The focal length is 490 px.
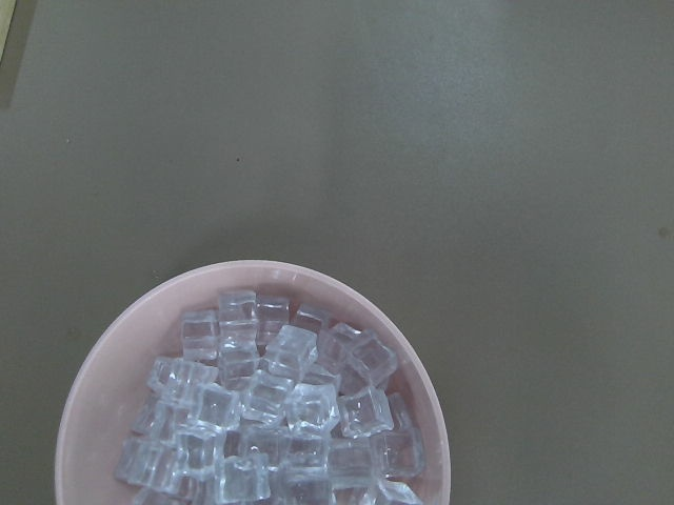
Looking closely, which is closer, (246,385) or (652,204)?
(246,385)

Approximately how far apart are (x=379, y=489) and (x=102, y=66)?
38.5cm

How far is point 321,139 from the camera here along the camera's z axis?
36.9 cm

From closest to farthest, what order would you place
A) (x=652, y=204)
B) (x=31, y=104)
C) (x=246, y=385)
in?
(x=246, y=385) → (x=652, y=204) → (x=31, y=104)

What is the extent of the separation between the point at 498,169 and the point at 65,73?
36.1 cm

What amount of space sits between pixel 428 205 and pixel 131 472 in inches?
9.94

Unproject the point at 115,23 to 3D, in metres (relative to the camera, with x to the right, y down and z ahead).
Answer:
(-0.189, -0.193, 0.412)

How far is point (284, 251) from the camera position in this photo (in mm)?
358

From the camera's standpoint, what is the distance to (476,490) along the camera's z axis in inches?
12.33

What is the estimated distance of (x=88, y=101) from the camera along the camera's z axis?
1.317 ft

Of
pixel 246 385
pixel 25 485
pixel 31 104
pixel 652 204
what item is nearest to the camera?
pixel 246 385

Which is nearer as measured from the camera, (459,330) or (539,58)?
(459,330)

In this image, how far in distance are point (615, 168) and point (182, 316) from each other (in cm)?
30.5

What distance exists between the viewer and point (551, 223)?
1.103 ft

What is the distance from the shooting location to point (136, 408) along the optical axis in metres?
0.30

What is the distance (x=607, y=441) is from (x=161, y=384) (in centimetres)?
28.0

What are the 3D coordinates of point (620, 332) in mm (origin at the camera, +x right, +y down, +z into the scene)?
(185, 54, 318)

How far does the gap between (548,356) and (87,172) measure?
0.37m

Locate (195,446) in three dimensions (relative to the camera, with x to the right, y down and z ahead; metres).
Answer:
(-0.080, 0.110, 0.273)

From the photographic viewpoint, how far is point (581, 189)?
337 mm

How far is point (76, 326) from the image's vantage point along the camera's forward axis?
36.9 cm

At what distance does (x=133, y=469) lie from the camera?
276 millimetres
